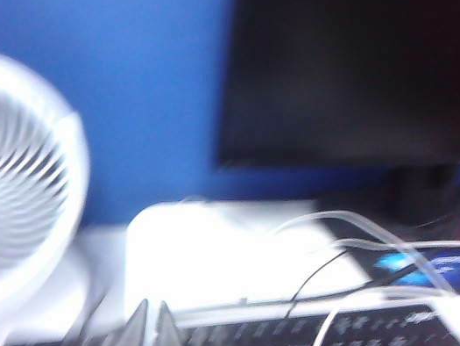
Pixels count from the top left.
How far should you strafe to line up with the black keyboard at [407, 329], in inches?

8.8 inches right

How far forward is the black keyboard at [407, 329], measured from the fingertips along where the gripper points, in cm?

roughly 19.8 centimetres

